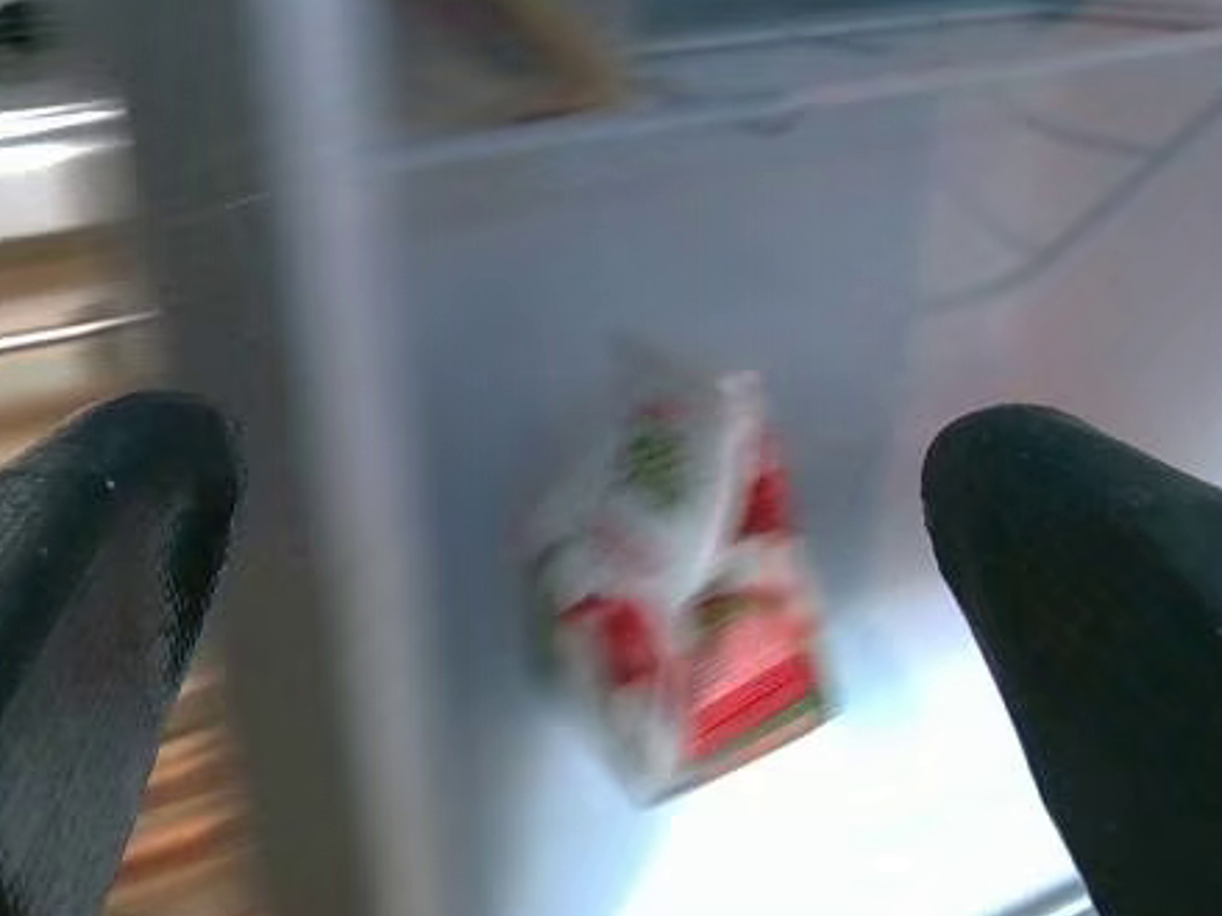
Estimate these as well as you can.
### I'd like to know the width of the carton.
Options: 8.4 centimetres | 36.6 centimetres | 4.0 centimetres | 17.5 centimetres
8.4 centimetres

